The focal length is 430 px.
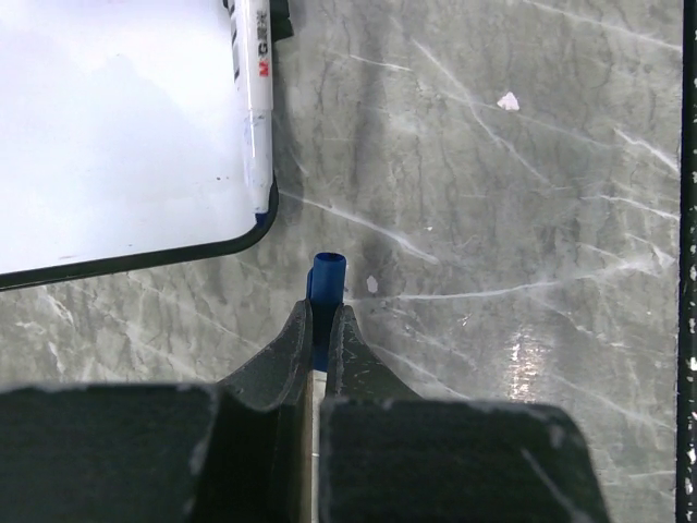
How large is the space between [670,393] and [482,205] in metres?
0.11

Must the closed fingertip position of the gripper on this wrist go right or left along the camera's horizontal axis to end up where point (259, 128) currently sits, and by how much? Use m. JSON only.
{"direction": "left", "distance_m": 0.017}

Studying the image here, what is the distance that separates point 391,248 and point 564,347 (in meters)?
0.09

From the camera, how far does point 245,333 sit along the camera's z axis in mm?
216

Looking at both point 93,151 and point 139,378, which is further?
point 139,378

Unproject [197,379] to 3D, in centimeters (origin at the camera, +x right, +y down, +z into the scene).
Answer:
(-7.7, 6.0, 22.0)

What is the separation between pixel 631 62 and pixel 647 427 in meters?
0.16

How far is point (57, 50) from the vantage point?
0.16 meters

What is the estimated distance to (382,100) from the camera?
0.682 ft

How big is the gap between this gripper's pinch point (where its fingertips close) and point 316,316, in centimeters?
1.3

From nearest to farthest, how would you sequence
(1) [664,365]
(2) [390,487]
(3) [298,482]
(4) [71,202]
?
1. (2) [390,487]
2. (3) [298,482]
3. (4) [71,202]
4. (1) [664,365]

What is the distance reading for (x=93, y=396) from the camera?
35 mm

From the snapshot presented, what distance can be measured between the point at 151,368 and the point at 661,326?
9.65 inches

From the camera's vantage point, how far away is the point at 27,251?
15.1 cm

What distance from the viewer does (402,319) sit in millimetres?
203

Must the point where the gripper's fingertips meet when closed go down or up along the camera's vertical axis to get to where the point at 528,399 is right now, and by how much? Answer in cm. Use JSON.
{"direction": "down", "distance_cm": 4.3}

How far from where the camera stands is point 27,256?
0.15 metres

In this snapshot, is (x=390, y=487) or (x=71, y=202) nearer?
(x=390, y=487)

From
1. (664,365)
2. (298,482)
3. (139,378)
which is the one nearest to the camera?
(298,482)

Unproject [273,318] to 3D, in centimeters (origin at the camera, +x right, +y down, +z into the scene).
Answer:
(-3.7, 2.7, 21.4)

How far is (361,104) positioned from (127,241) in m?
0.12

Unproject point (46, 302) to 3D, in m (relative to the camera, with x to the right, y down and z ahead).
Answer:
(-0.170, 0.021, 0.238)

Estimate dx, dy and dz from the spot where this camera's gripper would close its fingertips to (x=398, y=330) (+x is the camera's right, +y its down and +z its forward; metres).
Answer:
(0.030, 0.014, 0.053)

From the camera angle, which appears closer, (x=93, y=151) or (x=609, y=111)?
(x=93, y=151)

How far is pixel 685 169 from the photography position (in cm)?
18.3

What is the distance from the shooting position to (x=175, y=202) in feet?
0.57
